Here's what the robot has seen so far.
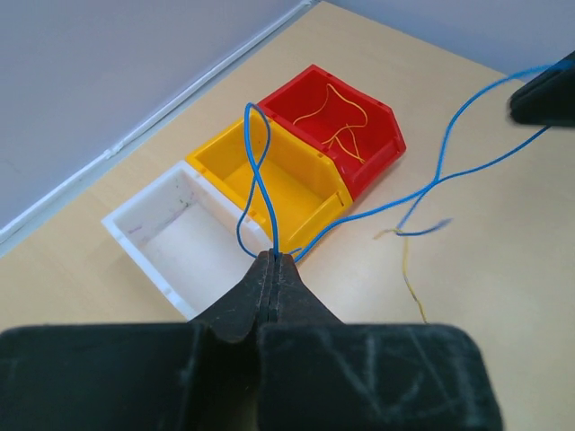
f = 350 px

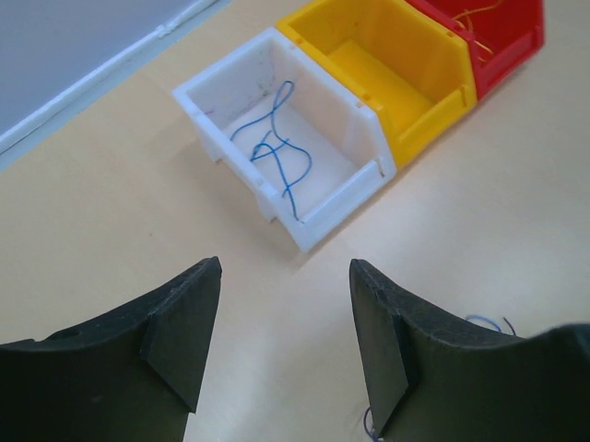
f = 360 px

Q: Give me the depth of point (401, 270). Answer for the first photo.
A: About 43.0 cm.
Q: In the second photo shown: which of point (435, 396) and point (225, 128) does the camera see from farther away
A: Point (225, 128).
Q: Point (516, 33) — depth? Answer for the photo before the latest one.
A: About 56.8 cm.
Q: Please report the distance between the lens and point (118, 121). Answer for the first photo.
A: About 53.1 cm.
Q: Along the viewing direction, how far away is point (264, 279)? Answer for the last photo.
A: About 33.1 cm.
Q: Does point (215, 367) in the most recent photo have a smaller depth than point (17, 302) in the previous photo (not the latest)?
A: Yes.
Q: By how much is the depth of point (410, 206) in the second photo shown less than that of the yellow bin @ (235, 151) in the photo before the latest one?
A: 12.5 cm.
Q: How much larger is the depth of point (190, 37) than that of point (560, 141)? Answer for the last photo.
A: About 6.0 cm.
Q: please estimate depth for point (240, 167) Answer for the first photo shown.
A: About 51.0 cm.
